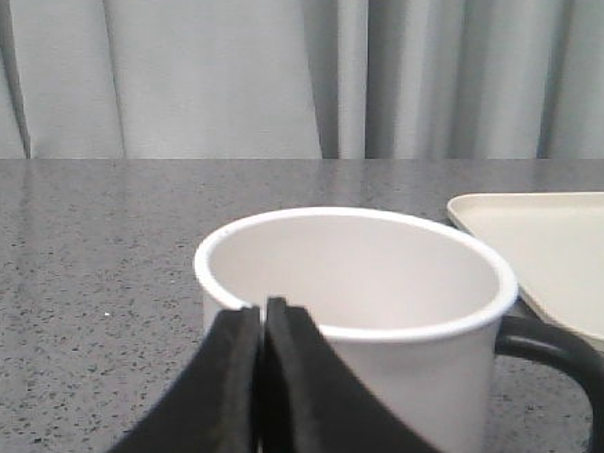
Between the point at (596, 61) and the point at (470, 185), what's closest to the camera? point at (470, 185)
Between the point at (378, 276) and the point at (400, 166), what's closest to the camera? point at (378, 276)
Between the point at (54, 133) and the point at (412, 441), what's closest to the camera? point at (412, 441)
